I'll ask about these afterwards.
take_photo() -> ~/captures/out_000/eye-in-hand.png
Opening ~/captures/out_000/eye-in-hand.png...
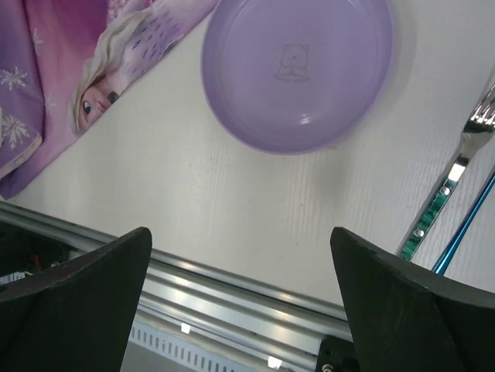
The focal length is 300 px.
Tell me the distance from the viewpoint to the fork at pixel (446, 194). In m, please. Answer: 0.287
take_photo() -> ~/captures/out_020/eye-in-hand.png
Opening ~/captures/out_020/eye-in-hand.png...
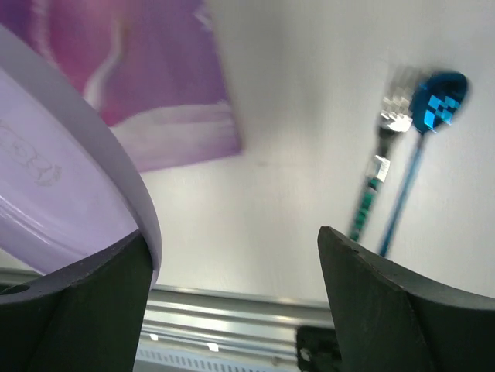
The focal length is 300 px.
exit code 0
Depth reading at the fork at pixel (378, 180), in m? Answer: 0.293
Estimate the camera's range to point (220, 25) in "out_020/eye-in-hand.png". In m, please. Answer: 0.278
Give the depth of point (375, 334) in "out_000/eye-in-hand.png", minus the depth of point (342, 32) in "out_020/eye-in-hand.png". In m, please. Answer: -0.155
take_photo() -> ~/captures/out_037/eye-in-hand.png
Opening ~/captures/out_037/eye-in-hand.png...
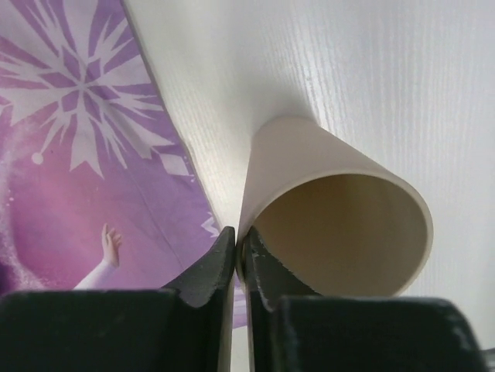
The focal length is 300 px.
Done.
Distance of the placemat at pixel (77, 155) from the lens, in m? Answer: 0.234
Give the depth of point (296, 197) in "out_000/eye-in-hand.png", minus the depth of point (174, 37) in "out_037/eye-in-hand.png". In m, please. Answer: 0.143
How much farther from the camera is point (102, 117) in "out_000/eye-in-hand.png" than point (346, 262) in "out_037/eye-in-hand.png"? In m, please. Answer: 0.262
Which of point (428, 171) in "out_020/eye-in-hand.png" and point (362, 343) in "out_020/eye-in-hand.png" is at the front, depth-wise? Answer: point (362, 343) in "out_020/eye-in-hand.png"
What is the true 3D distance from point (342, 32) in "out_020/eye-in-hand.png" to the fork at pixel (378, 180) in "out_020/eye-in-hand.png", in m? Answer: 0.137
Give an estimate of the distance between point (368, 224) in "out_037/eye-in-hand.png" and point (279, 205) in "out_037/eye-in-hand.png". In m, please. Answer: 0.072
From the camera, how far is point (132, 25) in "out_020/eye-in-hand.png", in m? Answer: 0.299
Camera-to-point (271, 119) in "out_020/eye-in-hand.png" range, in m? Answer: 0.297
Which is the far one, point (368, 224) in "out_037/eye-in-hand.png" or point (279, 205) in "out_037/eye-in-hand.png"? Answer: point (279, 205) in "out_037/eye-in-hand.png"
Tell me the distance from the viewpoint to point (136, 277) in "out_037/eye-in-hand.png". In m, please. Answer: 0.296
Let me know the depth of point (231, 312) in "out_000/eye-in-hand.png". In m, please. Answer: 0.391
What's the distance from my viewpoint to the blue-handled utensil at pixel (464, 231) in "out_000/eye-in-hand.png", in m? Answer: 0.287
